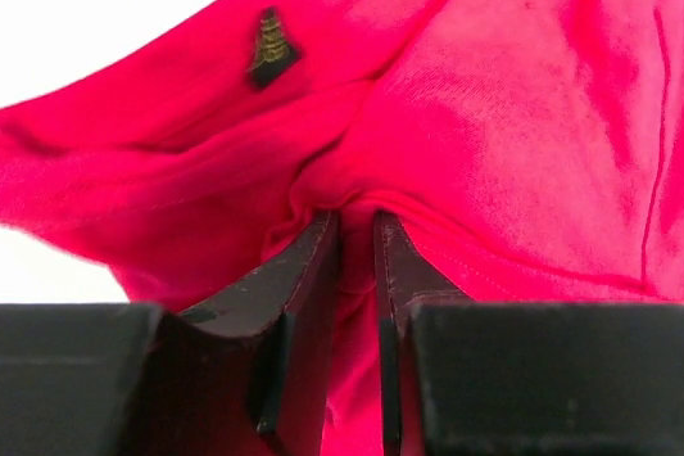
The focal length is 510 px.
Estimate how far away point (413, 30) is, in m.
0.138
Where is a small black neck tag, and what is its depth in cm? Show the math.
Location: (273, 55)
Edges: (255, 45), (299, 56)
Size in pixels = √((299 − 255)² + (56 − 45)²) = 45 px
True size ≈ 1.2 cm
Depth = focal length × true size / size in pixels = 510 × 1.2 / 45 = 13.6 cm
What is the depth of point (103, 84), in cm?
12.6
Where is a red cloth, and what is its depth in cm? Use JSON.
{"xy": [516, 23], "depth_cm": 14.1}
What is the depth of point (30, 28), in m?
0.121
